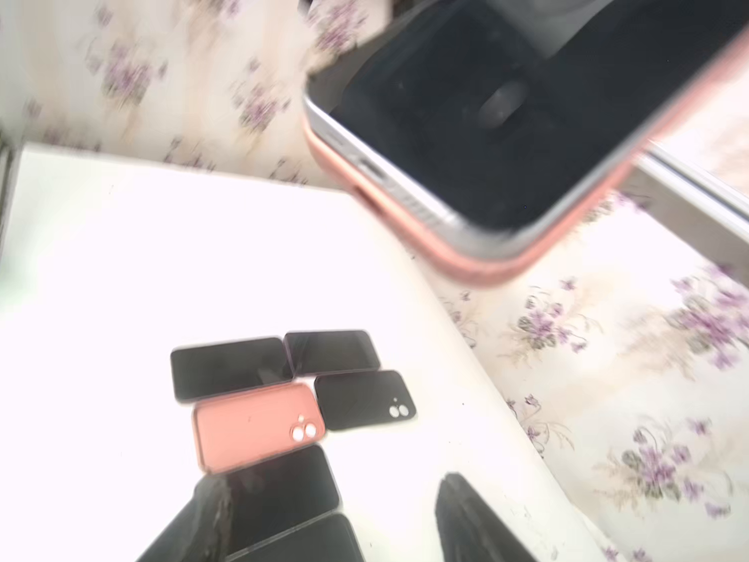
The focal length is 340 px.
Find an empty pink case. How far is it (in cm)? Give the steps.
Position in the image: (259, 426)
Edges: (194, 440), (319, 411)
Span in pixels = sqrt((319 - 194)^2 + (440 - 411)^2) = 128 px
Physical span ≈ 15.3 cm
Distance = focal length * physical span / span in pixels = 340 * 15.3 / 128 = 40.6 cm
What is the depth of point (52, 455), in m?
0.313
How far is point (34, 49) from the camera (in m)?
0.499
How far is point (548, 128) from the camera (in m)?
0.071
